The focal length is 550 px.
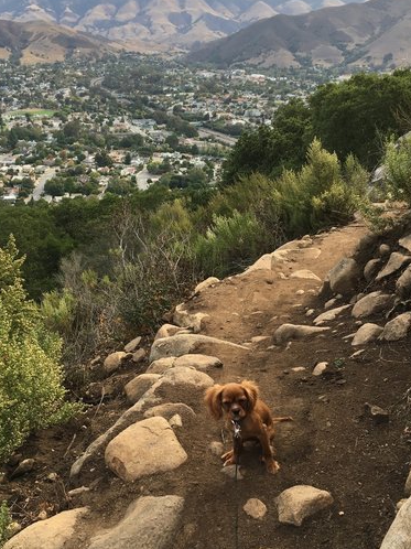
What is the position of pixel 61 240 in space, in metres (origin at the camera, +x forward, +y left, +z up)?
(26.81, 7.06, 1.65)

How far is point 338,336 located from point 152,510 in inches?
105

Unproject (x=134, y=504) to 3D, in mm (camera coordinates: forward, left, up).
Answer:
(3702, 472, -1534)

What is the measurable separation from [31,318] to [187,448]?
461 centimetres

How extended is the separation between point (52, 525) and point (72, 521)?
13 cm

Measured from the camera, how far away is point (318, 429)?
404 centimetres

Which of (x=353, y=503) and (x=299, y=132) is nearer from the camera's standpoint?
(x=353, y=503)

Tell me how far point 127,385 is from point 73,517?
6.50 ft

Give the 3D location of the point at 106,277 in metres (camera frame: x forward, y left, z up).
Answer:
(9.86, 1.78, -0.05)

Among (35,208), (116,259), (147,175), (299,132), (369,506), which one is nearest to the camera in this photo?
(369,506)

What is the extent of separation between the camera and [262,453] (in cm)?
385

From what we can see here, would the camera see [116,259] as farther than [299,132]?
No

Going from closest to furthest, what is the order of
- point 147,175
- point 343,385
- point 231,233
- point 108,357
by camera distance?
point 343,385, point 108,357, point 231,233, point 147,175

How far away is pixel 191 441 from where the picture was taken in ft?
13.9

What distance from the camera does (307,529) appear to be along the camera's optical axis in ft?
10.5

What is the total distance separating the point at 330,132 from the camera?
2238 centimetres

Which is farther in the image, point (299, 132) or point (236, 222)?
point (299, 132)

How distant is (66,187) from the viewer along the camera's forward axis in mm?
63004

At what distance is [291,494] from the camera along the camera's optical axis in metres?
3.41

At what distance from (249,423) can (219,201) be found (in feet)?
38.6

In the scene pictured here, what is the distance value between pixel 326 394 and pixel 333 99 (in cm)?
2069

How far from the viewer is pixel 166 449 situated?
409 centimetres

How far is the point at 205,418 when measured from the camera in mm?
4533
